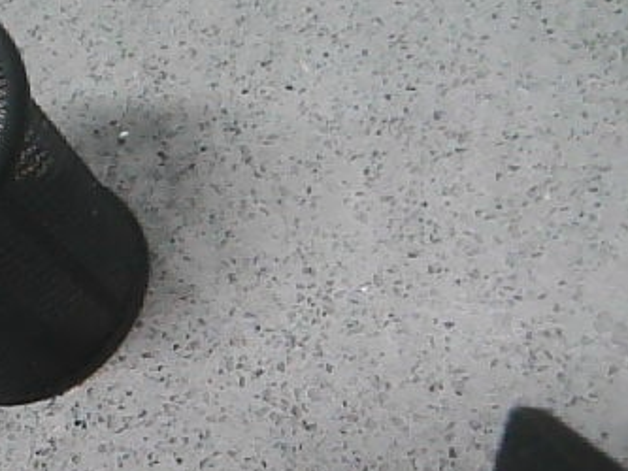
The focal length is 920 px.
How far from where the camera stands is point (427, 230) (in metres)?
0.28

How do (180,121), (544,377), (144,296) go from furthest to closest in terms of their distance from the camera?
(180,121)
(144,296)
(544,377)

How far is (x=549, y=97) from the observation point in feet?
0.98

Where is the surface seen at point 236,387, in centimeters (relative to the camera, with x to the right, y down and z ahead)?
(-2.3, 4.5, 27.4)

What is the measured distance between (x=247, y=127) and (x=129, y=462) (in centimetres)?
11.8

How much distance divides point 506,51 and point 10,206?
0.568 feet

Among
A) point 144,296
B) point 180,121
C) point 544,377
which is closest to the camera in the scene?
point 544,377

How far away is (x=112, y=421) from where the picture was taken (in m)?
0.28

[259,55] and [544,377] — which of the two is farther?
[259,55]

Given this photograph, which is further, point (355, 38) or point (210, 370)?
point (355, 38)

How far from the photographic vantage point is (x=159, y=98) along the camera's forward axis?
0.33 metres

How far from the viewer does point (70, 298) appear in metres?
0.26

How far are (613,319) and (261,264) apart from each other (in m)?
0.10

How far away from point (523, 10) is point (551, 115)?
4.3 centimetres

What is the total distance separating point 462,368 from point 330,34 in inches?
5.07

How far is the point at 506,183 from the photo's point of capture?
0.943 ft

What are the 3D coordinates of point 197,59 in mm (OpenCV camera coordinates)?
(-42, -64, 331)

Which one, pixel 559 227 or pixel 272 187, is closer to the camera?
pixel 559 227

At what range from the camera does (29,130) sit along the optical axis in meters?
0.22

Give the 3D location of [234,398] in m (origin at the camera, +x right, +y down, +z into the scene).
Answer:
(-0.023, 0.048, 0.272)

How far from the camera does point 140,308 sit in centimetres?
29.0

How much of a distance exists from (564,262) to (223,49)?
0.14 meters

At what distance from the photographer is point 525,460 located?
106 millimetres
